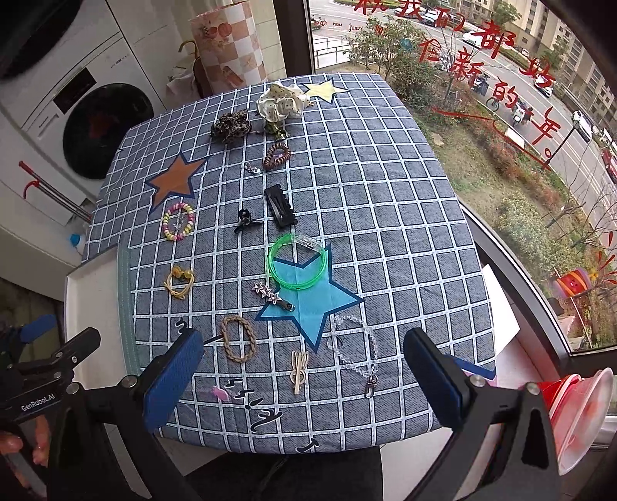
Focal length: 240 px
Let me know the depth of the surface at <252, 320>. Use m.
About 0.298 meters from the camera.
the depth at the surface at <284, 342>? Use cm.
Close to 28.5 centimeters.
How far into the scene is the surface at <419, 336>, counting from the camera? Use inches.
Somewhere near 3.7 inches.
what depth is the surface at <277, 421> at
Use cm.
Looks like 25.1 centimeters.
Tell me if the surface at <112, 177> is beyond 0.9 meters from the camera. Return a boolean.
false
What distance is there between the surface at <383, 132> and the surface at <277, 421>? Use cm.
The distance is about 50.6 centimeters.
